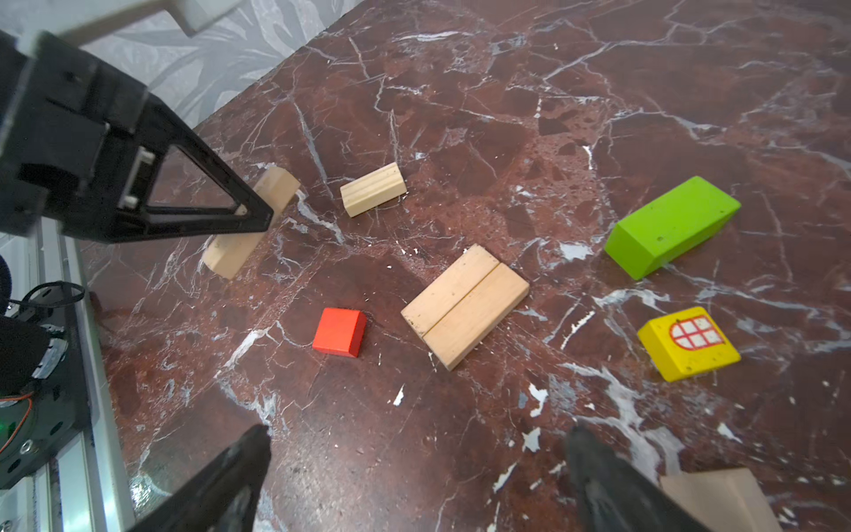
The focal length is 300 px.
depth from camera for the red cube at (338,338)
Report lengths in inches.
The z-distance from the camera to the red cube at (338,338) is 8.5 in.

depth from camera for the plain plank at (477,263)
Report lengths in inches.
The z-distance from the camera to the plain plank at (477,263) is 8.6 in.

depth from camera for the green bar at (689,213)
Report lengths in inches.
The z-distance from the camera to the green bar at (689,213) is 7.2 in.

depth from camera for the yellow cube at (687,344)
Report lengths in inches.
The z-distance from the camera to the yellow cube at (687,344) is 6.2 in.

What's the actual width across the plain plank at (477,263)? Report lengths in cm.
The physical width of the plain plank at (477,263) comes out to 2.3 cm.

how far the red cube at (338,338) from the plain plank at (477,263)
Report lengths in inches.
The direct distance between the red cube at (338,338) and the plain plank at (477,263) works out to 4.4 in.

